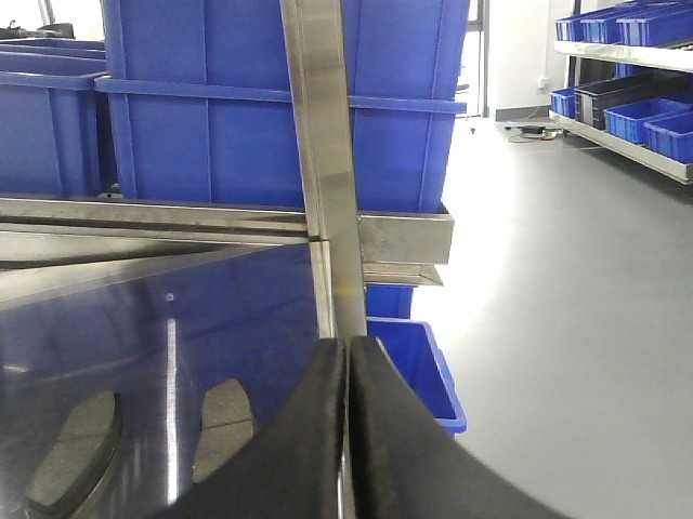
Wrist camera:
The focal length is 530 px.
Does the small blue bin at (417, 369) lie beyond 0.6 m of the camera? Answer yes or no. Yes
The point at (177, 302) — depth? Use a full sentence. In camera coordinates, the point at (177, 302) has a depth of 0.55 m.
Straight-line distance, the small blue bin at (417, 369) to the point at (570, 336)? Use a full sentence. The distance from the small blue bin at (417, 369) to the point at (570, 336) is 1.03 m.
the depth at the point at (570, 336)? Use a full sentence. The point at (570, 336) lies at roughly 2.10 m from the camera.
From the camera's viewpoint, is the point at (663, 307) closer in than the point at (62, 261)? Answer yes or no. No
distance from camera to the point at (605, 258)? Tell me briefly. The camera depth at the point at (605, 258) is 2.70 m.
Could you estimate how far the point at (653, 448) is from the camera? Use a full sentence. The point at (653, 448) has a depth from the camera of 1.56 m.
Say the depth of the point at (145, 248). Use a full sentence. From where the picture was taken, the point at (145, 248) is about 0.69 m away.
